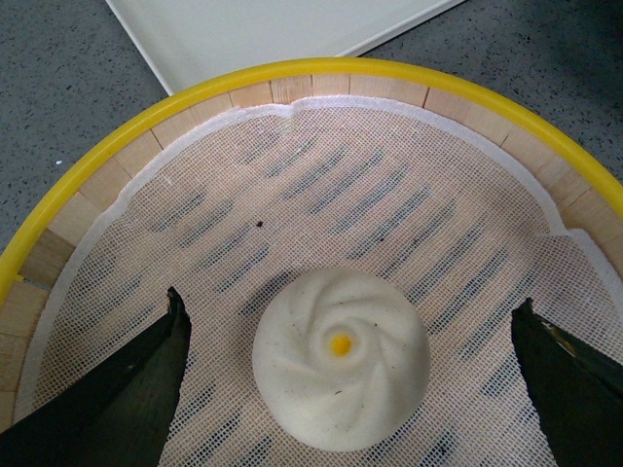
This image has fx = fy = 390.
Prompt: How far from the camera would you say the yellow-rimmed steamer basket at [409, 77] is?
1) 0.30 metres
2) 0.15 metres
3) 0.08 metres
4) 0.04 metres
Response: 2) 0.15 metres

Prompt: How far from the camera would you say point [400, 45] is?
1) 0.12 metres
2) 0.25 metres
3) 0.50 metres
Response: 2) 0.25 metres

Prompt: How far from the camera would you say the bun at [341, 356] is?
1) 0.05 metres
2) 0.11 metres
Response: 2) 0.11 metres

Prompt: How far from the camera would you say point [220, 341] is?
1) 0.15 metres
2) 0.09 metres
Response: 1) 0.15 metres

